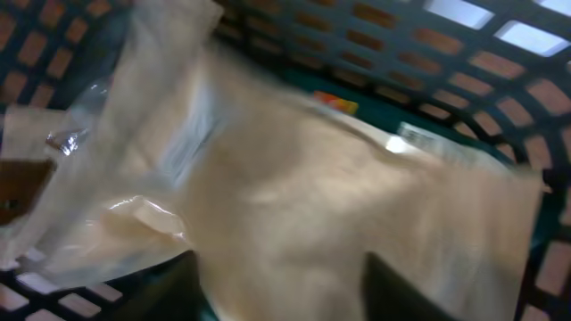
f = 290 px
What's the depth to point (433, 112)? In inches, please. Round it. 8
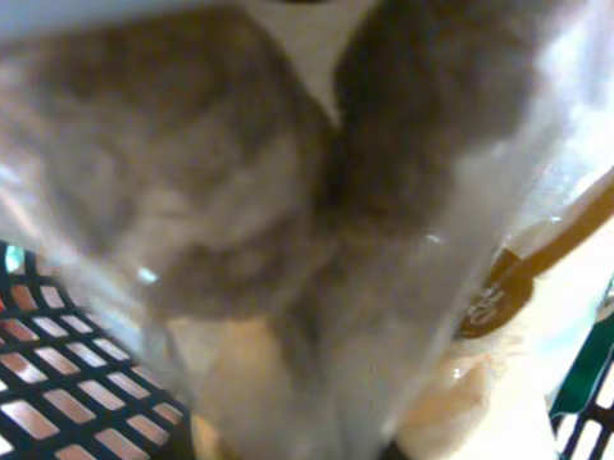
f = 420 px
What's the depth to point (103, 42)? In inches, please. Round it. 8
